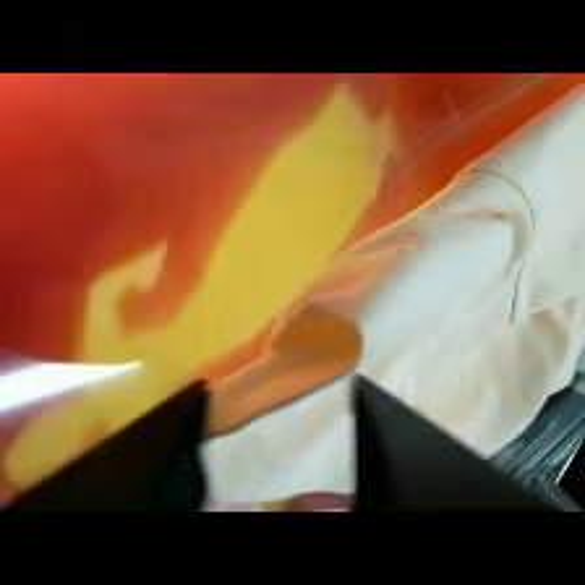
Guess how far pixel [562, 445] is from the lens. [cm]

around 65.7 centimetres

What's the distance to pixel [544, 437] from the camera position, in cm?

around 58.6 centimetres

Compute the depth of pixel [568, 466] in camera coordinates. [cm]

around 66.9 centimetres

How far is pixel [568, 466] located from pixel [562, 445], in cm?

around 3.0 centimetres

